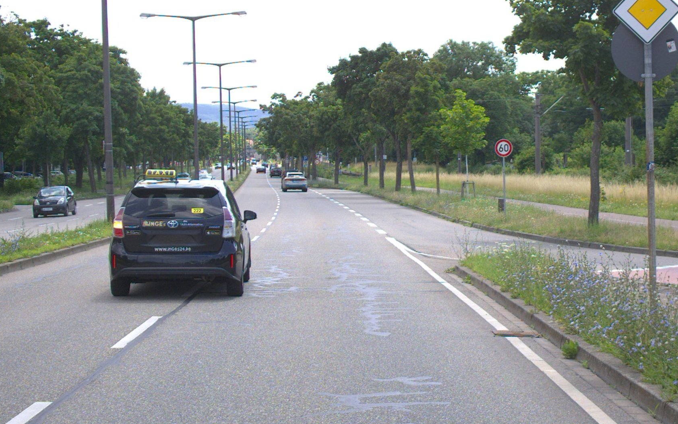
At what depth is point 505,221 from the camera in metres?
46.8

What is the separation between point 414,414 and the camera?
933 centimetres

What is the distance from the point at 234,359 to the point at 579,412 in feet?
12.0

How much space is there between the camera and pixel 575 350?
39.4 feet

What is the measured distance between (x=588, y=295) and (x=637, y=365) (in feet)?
8.14

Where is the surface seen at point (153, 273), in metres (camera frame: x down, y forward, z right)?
(0.75, 16.97, -2.27)

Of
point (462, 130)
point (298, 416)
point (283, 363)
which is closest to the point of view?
point (298, 416)

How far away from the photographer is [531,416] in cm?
929

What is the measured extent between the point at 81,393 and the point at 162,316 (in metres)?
5.82

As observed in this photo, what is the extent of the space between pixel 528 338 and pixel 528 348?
0.95 metres

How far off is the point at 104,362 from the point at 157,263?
17.1 feet

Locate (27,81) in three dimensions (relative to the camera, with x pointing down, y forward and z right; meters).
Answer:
(-7.19, 76.64, -17.28)

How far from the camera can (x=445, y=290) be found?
20274mm

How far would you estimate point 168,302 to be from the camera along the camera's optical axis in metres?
17.9

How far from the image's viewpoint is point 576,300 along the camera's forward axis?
42.3ft

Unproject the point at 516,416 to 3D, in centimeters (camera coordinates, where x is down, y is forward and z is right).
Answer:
(136, 926, 119)

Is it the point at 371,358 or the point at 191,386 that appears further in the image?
the point at 371,358

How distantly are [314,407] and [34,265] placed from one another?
50.9 feet

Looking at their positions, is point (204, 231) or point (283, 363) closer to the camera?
point (283, 363)

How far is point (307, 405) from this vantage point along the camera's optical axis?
9.62 meters

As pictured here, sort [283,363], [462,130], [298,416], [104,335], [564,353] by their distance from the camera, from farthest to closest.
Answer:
[462,130] → [104,335] → [564,353] → [283,363] → [298,416]

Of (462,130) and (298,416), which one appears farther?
(462,130)

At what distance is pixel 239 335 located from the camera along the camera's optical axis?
14.1 m
